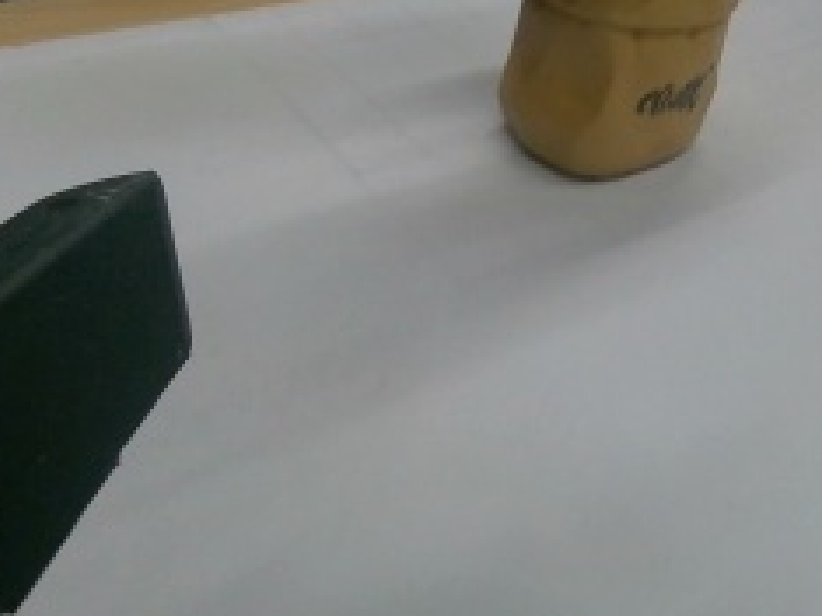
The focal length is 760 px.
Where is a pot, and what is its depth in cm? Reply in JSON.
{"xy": [620, 50], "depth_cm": 25.5}
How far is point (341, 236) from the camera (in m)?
0.245
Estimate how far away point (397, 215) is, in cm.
25.7
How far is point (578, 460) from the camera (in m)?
0.189
